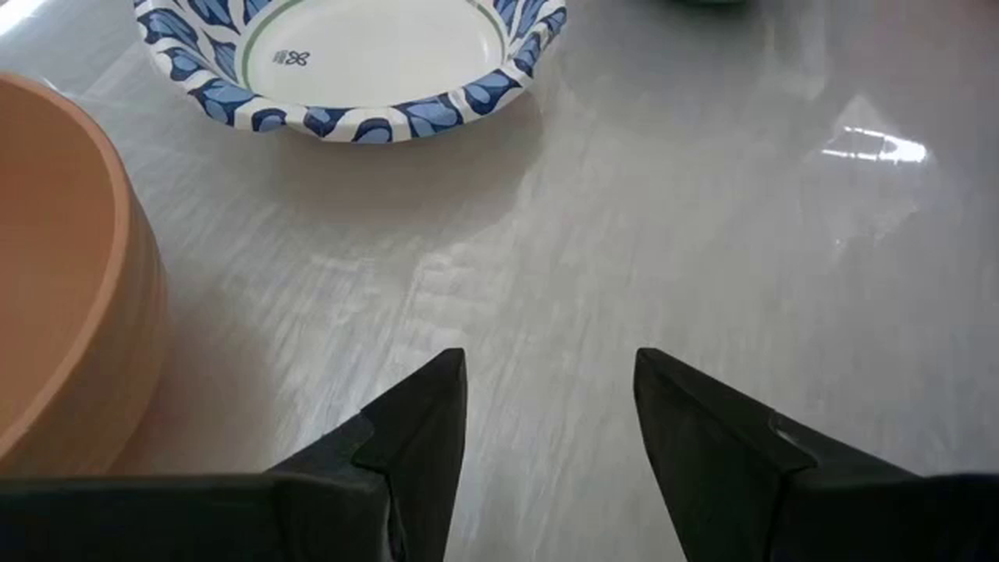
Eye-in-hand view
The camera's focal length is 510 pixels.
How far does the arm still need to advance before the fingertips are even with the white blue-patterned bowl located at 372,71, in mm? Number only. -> 196
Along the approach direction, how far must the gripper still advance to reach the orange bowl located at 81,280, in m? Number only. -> 0.08
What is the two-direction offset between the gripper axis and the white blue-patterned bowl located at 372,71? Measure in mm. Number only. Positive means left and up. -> [+81, +72]
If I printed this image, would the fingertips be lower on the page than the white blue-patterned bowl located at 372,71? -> yes
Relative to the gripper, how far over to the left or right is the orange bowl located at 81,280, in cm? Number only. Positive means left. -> +17
